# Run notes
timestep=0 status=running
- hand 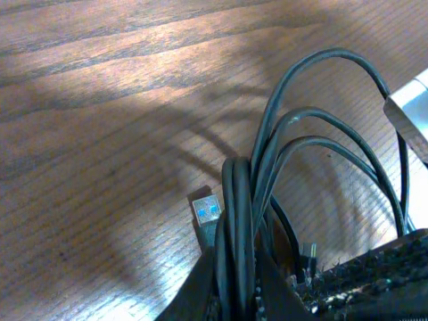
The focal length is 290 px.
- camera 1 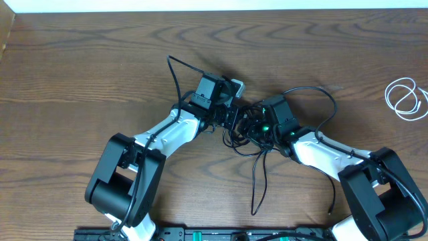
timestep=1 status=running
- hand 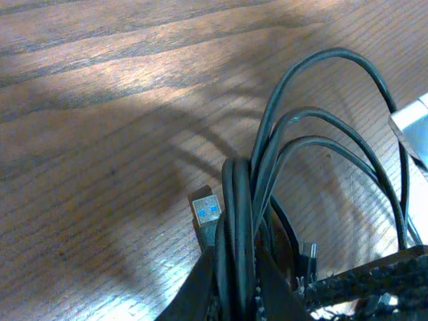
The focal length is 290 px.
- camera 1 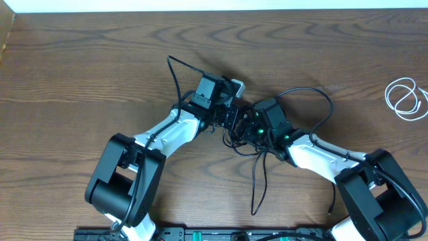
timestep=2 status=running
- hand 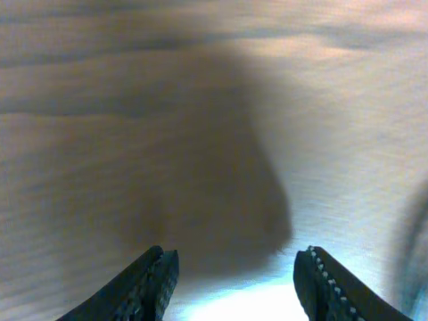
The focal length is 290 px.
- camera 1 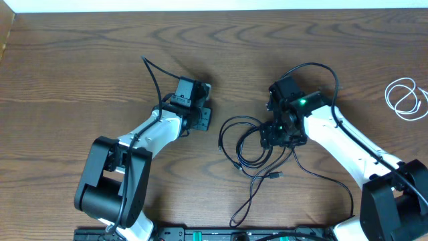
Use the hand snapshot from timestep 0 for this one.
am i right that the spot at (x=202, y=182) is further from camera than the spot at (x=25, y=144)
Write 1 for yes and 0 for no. 1
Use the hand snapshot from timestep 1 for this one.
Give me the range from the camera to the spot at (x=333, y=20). 0.196 metres
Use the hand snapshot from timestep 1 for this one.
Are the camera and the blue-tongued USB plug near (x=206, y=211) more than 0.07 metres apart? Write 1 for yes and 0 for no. 1
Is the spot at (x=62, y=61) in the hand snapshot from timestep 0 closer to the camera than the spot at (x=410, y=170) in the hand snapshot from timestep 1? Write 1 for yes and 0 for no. 1
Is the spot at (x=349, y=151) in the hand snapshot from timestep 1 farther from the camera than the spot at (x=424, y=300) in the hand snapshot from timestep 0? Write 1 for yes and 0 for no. 1
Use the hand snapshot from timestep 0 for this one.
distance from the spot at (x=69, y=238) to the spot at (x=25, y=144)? 0.042 metres
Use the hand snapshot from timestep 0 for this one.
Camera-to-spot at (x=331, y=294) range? 0.115 metres
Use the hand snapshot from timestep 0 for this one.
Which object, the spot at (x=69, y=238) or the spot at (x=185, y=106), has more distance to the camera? the spot at (x=185, y=106)
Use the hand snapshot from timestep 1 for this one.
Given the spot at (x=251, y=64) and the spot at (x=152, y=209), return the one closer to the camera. the spot at (x=152, y=209)
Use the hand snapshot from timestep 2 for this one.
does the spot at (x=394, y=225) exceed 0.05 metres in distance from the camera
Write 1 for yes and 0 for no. 1
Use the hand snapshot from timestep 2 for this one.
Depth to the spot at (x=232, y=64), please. 0.104 metres
